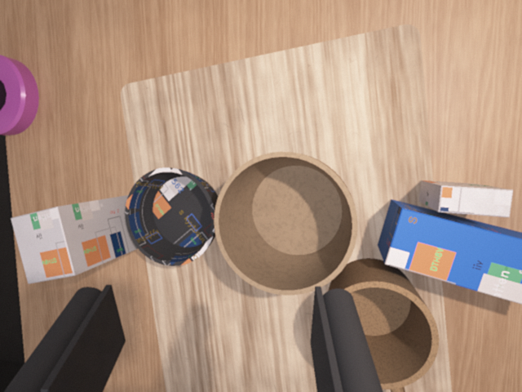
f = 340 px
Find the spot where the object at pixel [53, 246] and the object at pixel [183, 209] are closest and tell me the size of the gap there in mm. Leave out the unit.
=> 5
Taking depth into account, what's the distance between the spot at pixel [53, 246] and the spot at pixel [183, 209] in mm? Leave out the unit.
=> 124
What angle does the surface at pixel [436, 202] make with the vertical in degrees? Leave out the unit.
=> 2
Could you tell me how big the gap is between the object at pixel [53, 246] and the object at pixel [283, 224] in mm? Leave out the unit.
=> 114
